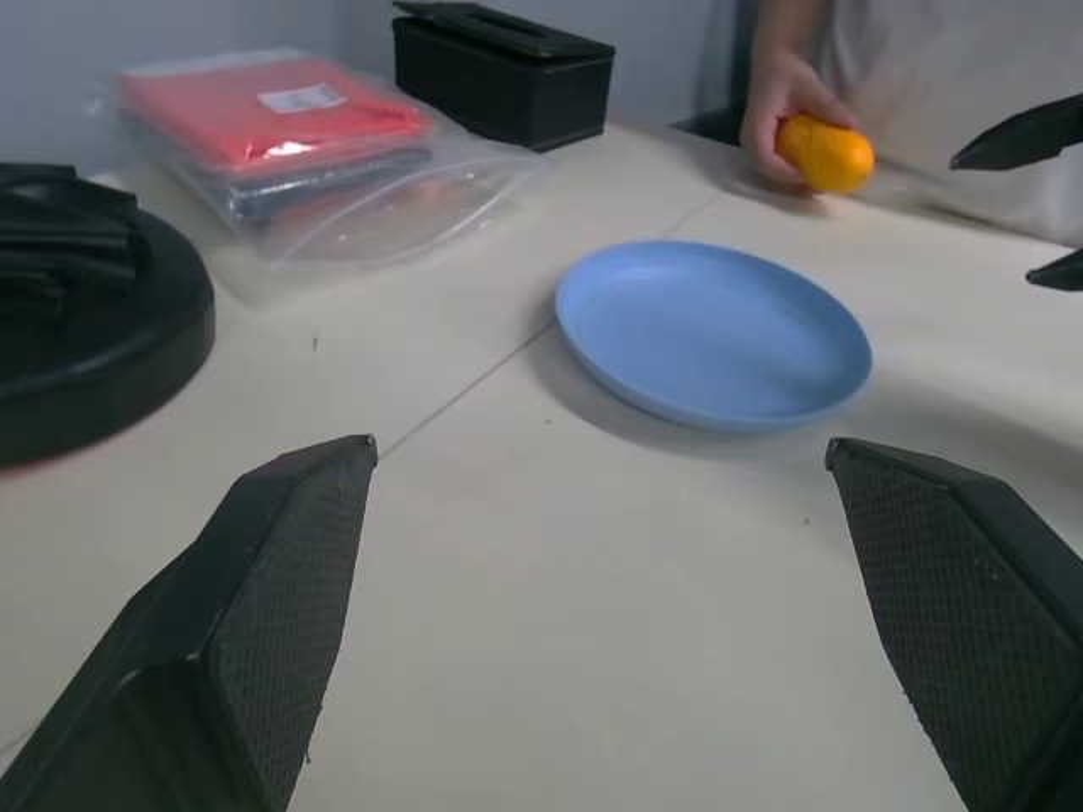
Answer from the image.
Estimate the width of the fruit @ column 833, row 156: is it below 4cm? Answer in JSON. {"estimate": false}
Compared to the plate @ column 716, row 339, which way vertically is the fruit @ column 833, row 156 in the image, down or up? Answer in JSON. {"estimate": "up"}
